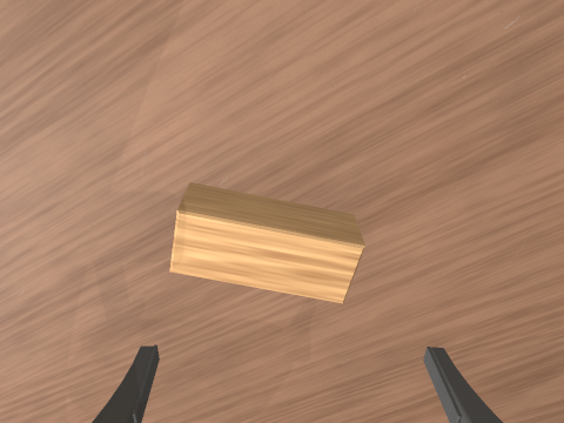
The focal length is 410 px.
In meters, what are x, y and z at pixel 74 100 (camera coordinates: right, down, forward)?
(-0.107, -0.057, 0.206)

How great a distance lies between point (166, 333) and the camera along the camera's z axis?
0.914ft

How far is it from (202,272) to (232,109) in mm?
85

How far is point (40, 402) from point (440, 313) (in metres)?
0.305

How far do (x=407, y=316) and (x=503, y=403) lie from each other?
11.7 cm

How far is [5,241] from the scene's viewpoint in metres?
0.243

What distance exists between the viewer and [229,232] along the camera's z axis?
0.201m

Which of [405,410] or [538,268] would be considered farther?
[405,410]

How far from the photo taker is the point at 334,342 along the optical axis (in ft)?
0.931

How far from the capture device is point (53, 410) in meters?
0.314

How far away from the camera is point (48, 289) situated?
0.260 m

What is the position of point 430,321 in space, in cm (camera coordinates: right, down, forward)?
(9.8, 7.3, 27.6)

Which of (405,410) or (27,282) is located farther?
(405,410)

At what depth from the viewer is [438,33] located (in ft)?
0.642

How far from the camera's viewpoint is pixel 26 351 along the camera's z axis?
28.5 cm

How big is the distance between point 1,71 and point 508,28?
24.6 cm

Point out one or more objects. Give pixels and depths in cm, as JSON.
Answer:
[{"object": "block", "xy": [266, 243], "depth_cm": 20.4}]
